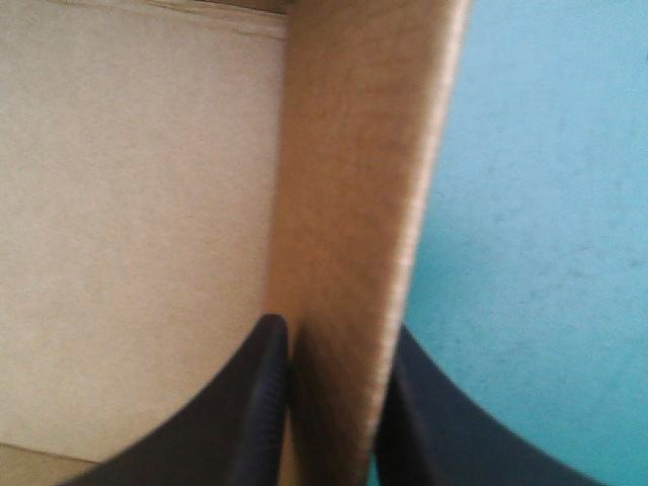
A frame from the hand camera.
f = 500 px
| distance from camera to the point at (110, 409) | 0.195 metres. |
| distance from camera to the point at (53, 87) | 0.181 metres. |
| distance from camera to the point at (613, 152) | 0.173 metres. |
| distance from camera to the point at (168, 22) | 0.175 metres. |
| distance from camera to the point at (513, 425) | 0.187 metres. |
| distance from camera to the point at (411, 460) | 0.074 metres. |
